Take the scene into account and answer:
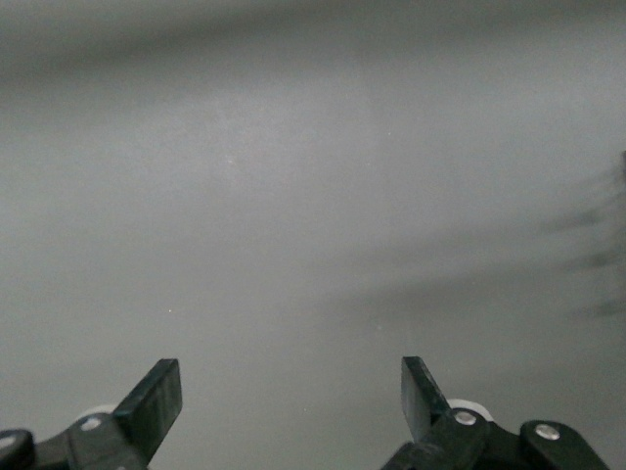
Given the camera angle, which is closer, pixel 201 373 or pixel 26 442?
pixel 26 442

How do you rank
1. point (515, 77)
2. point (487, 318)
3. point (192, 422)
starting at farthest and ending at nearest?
1. point (192, 422)
2. point (487, 318)
3. point (515, 77)

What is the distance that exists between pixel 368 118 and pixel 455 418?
0.48 m

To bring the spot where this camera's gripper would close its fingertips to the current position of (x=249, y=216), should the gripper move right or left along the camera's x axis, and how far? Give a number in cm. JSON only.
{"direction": "left", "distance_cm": 8.8}

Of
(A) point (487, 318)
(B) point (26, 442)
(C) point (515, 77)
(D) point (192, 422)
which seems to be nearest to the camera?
(B) point (26, 442)

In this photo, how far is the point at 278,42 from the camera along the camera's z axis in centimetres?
52.2

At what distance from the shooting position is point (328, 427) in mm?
614

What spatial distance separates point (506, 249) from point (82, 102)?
0.66m

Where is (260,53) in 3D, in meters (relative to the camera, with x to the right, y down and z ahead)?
(-0.077, -0.258, 0.525)

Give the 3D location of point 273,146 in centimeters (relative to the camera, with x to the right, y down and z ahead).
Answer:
(-6.1, -13.3, 54.5)

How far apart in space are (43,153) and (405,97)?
0.53m

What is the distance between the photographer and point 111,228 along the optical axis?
0.57 metres

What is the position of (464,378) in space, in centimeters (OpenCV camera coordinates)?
(23.3, 21.9, 59.4)

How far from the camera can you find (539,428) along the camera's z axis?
0.10 metres

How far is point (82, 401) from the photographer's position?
0.62 metres

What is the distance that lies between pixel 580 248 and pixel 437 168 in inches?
9.69

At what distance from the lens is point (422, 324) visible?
0.58m

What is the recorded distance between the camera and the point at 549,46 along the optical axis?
51.3cm

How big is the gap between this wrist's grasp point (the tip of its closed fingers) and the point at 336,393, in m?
0.48

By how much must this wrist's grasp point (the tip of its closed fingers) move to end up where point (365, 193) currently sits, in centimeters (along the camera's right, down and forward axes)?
(8.2, -12.9, 38.8)

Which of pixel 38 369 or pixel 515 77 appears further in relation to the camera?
pixel 38 369

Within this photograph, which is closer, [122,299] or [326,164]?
[326,164]

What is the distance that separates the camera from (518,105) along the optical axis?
1.728 feet

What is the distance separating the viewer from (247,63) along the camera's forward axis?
527 millimetres

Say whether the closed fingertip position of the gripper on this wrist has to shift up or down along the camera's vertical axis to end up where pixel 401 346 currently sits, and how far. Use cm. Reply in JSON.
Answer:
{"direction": "down", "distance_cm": 10.4}

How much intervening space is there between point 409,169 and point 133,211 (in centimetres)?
41.3

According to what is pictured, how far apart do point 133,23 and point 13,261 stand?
1.327 ft
